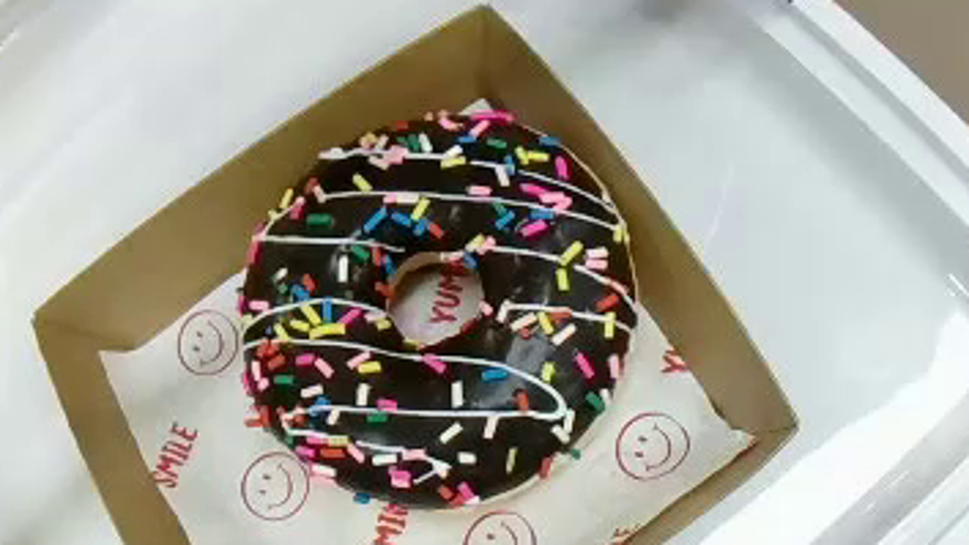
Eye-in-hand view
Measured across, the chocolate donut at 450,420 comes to 3.5 in.
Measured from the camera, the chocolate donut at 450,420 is 8.2 in away.
